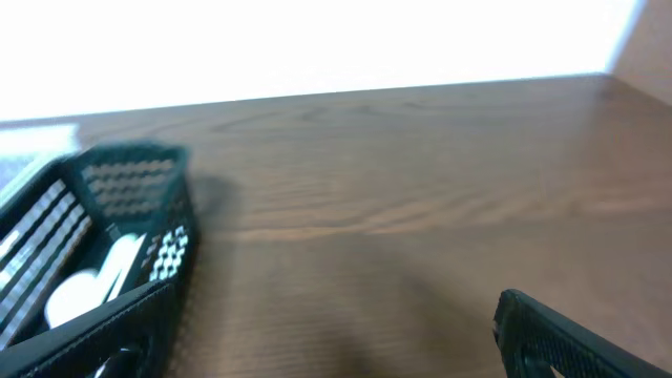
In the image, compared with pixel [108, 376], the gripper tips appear higher.
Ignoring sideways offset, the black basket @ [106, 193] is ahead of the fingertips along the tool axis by 0.229 meters.
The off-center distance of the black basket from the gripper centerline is 0.226 meters to the left.
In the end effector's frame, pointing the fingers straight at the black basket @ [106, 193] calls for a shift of 0.226 meters to the left and 0.074 meters down.
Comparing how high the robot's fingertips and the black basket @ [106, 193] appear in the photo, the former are lower.
